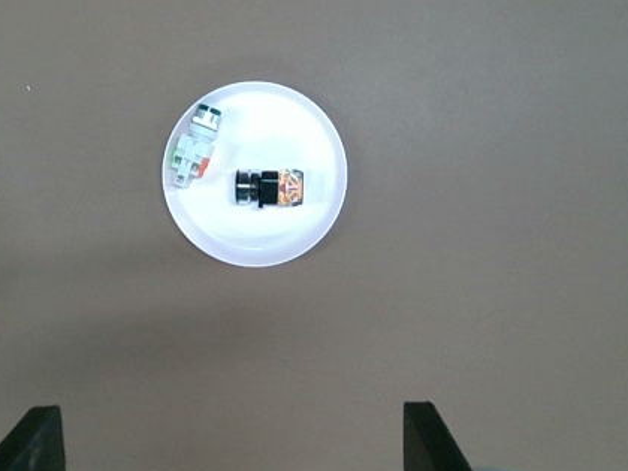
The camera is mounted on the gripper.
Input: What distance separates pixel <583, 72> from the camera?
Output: The camera is 58.9 cm from pixel <583, 72>.
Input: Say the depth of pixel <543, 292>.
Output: Roughly 61.6 cm.
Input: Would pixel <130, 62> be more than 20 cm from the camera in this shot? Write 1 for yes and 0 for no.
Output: 1
